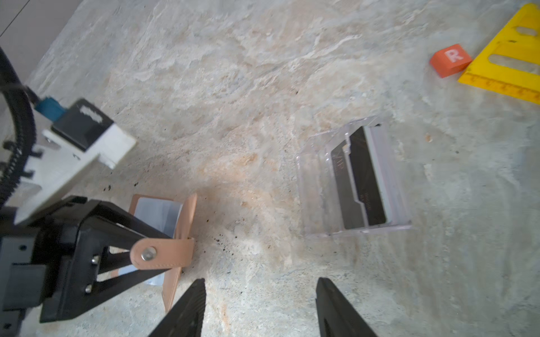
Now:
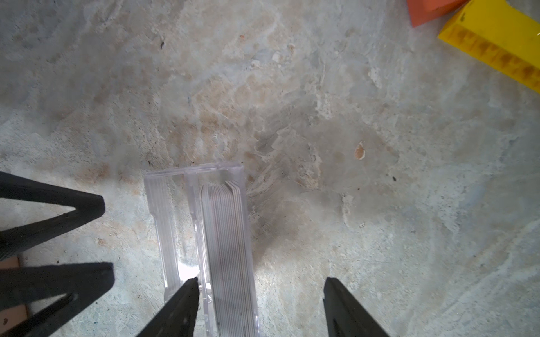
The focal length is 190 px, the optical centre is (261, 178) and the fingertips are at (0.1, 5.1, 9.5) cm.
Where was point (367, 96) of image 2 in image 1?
[424, 109]
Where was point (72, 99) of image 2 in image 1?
[239, 120]
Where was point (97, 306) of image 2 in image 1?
[233, 257]
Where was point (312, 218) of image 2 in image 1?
[404, 179]
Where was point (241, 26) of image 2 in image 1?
[342, 83]
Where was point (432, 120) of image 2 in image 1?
[471, 118]
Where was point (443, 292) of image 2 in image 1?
[529, 232]
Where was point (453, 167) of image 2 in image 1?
[496, 143]
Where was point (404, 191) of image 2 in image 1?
[467, 159]
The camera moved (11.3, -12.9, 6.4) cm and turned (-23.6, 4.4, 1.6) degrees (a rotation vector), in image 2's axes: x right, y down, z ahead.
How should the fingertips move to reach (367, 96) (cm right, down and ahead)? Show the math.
In image 1: (424, 109)
Lens distortion: small
Without the rotation = (424, 109) rotated by (23.6, -4.4, -1.6) degrees = (438, 2)
Parallax in y = 2 − 96 = -94 px
Pixels from centre = 2 − 178 = -176 px
Depth = (focal length × move down − pixels from centre × move ahead) / parallax = (190 × (-12.9) − (-176) × 6.4) / (-94) = (-2451 − (-1126.4)) / (-94) = -1324.6 / (-94) = 14.1 cm
Right of the camera ≈ 7.9 cm
Down from the camera ≈ -5.7 cm
Offset = (right, down, depth) − fingertips = (7.9, -5.7, 14.1) − (0.1, 5.1, 9.5) = (7.8, -10.8, 4.6) cm
Between the fingers? no
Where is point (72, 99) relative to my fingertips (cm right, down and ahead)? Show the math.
In image 1: (239, 120)
Lens distortion: small
Without the rotation = (239, 120) rotated by (23.6, -4.4, -1.6) degrees = (213, 15)
Parallax in x = 213 − 72 = 141 px
Pixels from centre = 213 − 261 = -48 px
Depth = (focal length × move right − pixels from centre × move ahead) / parallax = (190 × 11.3 − (-48) × 6.4) / 141 = (2147 − (-307.2)) / 141 = 2454.2 / 141 = 17.4 cm
Right of the camera ≈ -17.4 cm
Down from the camera ≈ -6.8 cm
Offset = (right, down, depth) − fingertips = (-17.4, -6.8, 17.4) − (0.1, 5.1, 9.5) = (-17.5, -11.9, 7.9) cm
Between the fingers? no
